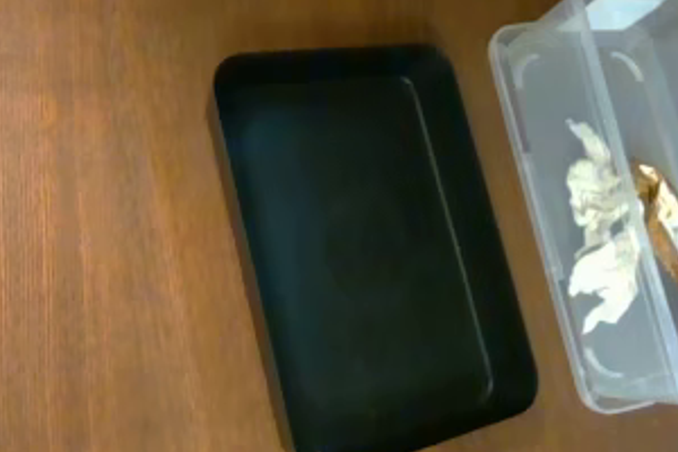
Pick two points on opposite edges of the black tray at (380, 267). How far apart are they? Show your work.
True size ≈ 28.0 cm
Opposite edges: (318, 53), (424, 446)
Size in pixels = √((424 - 318)² + (446 - 53)²) = 407 px
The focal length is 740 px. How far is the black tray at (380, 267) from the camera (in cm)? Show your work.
Distance = focal length × true size / size in pixels = 740 × 28.0 / 407 = 50.9 cm
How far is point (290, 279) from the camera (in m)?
0.49
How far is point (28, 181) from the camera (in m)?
0.43
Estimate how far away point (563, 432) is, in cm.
55.0
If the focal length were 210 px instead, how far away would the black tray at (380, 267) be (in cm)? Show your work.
Distance = focal length × true size / size in pixels = 210 × 28.0 / 407 = 14.4 cm
